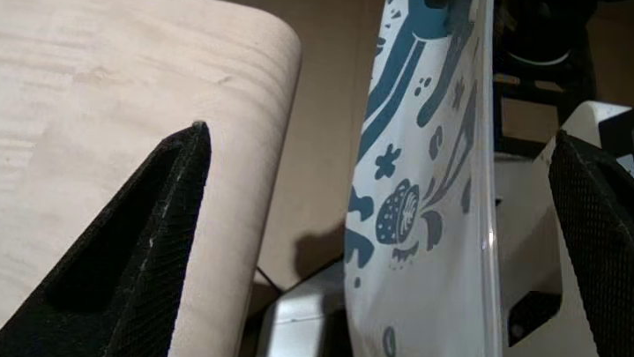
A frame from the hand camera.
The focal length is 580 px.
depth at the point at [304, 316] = 81 cm.
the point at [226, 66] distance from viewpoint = 38 cm.
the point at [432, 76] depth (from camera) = 22 cm.
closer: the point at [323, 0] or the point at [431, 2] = The point at [431, 2].
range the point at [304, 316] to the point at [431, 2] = 64 cm.
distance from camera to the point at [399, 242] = 20 cm.
